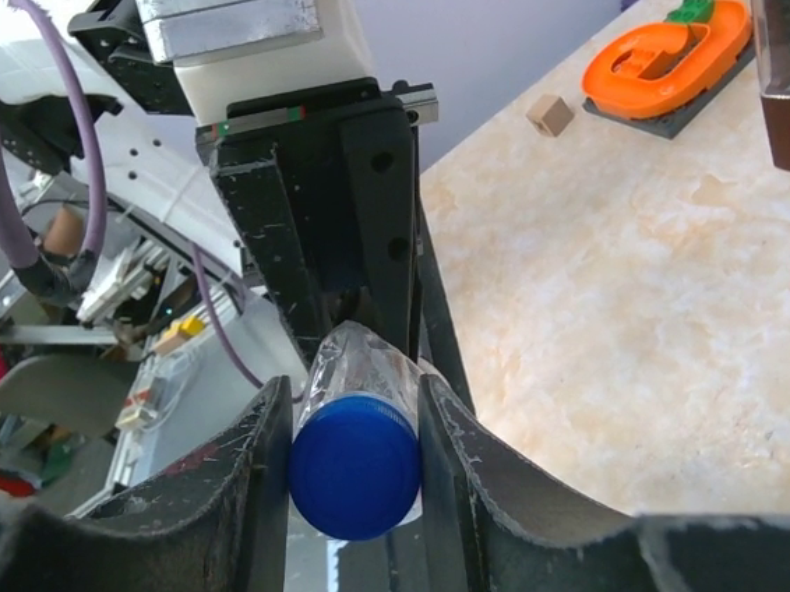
(1) Find: distance between gripper tips and the blue cap at (x=356, y=451). In millimetres, please. Leave out the unit.
Solution: 24
